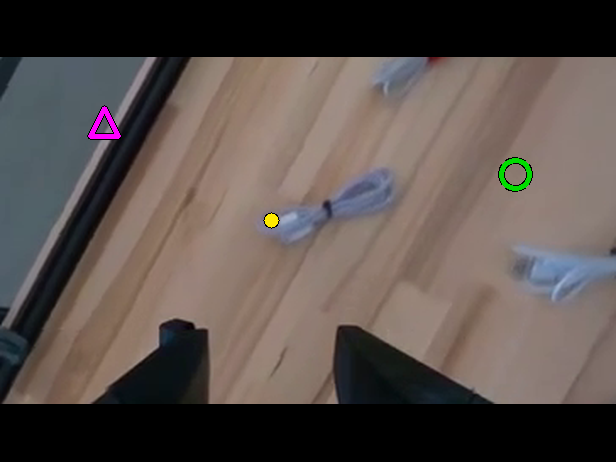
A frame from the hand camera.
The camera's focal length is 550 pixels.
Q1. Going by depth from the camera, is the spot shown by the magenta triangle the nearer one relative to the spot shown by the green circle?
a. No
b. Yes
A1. a. No

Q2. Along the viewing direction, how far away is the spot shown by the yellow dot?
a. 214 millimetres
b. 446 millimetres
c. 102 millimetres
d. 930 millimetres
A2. b. 446 millimetres

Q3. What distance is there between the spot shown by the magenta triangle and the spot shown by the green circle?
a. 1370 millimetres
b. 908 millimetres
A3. a. 1370 millimetres

